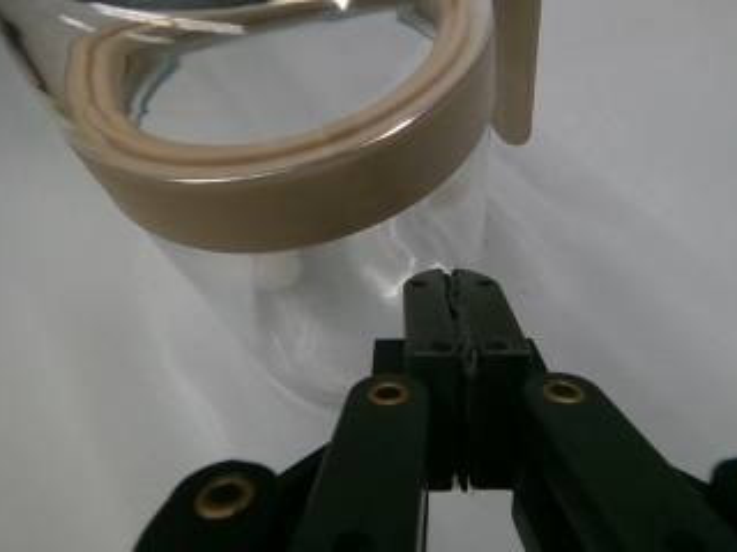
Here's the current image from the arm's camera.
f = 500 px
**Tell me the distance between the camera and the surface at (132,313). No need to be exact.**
I'd say 17cm.

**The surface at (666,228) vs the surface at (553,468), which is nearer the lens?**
Closer: the surface at (553,468)

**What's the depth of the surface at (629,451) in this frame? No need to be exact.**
Estimated at 6cm.

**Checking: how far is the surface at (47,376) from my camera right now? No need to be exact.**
Roughly 17cm.

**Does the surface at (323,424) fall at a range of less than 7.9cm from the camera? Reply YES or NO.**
NO

